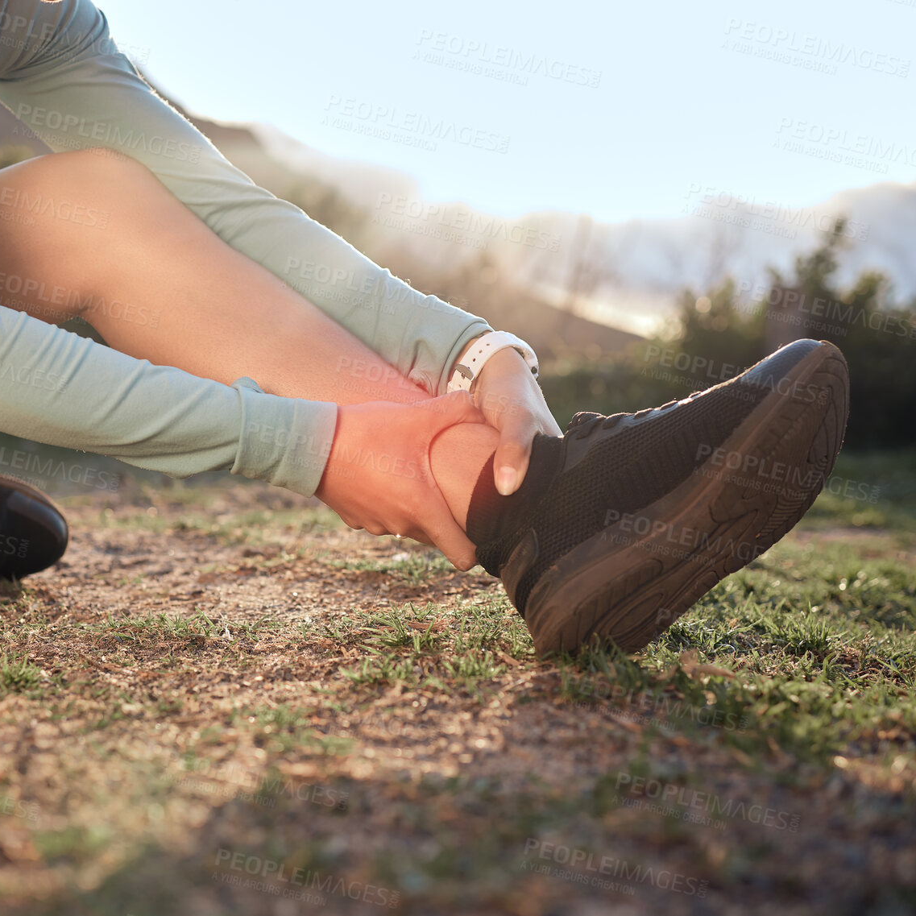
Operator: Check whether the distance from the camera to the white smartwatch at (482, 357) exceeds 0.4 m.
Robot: yes
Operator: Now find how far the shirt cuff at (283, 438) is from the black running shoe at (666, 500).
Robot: approx. 0.247 m
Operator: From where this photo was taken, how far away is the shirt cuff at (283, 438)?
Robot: approx. 0.632 m
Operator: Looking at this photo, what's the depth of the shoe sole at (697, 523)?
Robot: approx. 0.656 m
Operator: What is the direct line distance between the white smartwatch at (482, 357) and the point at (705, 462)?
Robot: approx. 0.176 m
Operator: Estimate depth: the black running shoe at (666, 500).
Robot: approx. 0.664 m
